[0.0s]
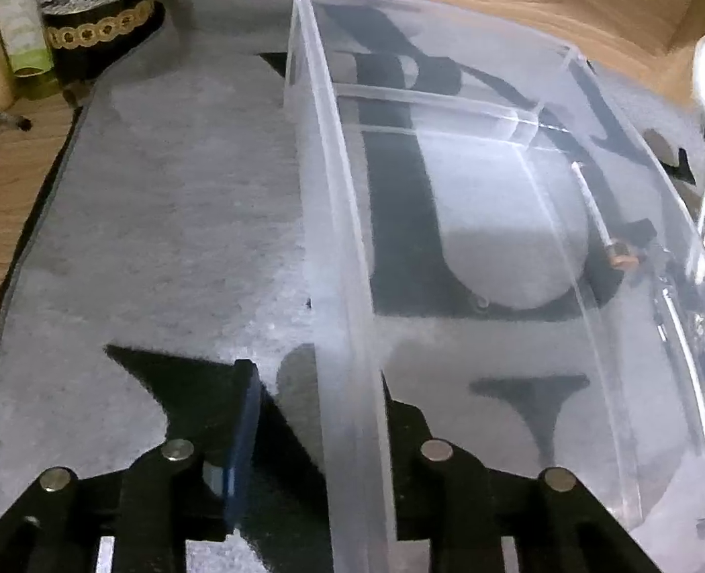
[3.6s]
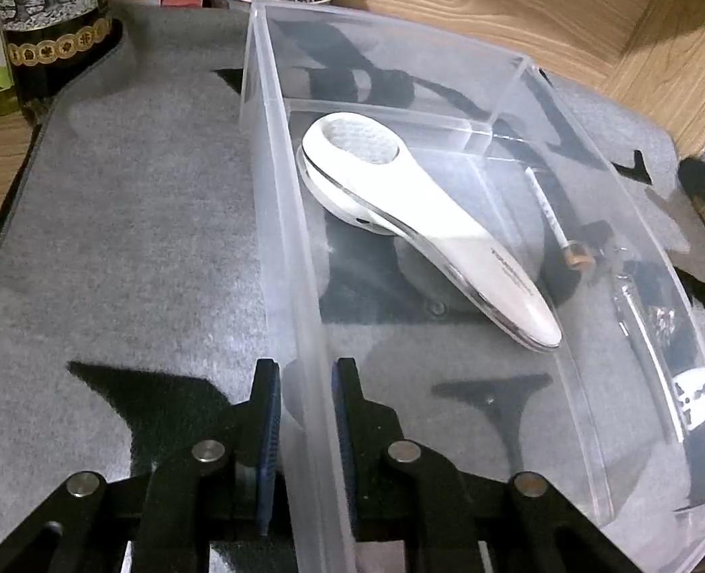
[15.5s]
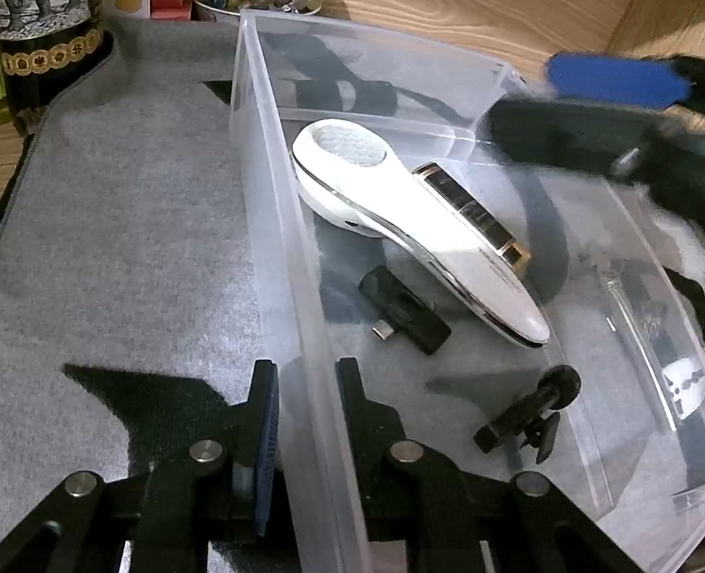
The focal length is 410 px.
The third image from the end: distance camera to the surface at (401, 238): 7.3 in
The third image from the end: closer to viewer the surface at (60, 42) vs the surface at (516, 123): the surface at (60, 42)
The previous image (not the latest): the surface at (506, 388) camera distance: 6.8 in
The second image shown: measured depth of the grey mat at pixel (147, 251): 6.2 in
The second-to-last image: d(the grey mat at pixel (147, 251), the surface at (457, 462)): 6.1 in
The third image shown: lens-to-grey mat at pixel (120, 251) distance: 6.2 in
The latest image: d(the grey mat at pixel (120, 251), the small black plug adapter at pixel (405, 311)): 4.9 in
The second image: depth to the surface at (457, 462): 5.9 in
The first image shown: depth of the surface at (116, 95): 7.0 in
